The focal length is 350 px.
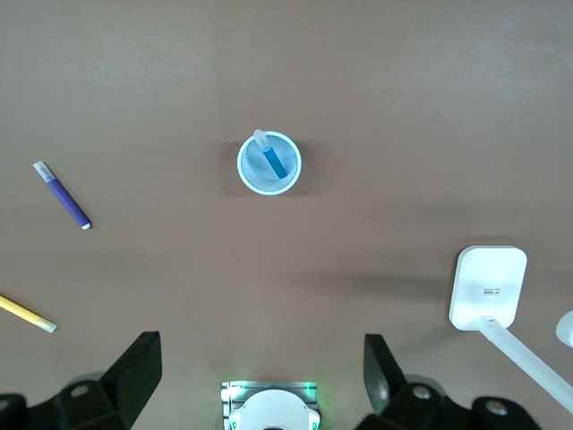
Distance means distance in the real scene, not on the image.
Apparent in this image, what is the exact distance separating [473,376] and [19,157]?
3.111 feet

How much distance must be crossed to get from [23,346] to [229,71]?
0.668m

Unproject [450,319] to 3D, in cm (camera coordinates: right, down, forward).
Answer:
(30.8, 19.6, 65.5)

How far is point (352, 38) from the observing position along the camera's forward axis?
0.533 metres

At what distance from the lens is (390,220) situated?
614 millimetres

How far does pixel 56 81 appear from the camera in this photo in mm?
550

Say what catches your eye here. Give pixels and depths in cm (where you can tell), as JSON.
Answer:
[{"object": "blue cup", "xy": [288, 176]}, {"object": "blue marker", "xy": [273, 159], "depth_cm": 52.5}]

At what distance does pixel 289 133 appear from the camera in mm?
573

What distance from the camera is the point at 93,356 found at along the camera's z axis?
0.691 m

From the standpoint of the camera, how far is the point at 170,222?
2.015ft

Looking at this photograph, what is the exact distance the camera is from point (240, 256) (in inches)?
24.89

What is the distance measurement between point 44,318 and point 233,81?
1.891 ft

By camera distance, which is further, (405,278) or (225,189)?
(405,278)

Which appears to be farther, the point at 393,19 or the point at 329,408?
the point at 329,408

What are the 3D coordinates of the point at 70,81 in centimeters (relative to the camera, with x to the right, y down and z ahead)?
(-35.0, -21.6, 55.0)

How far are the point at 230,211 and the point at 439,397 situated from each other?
53.0 cm

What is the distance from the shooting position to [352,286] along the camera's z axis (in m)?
0.649
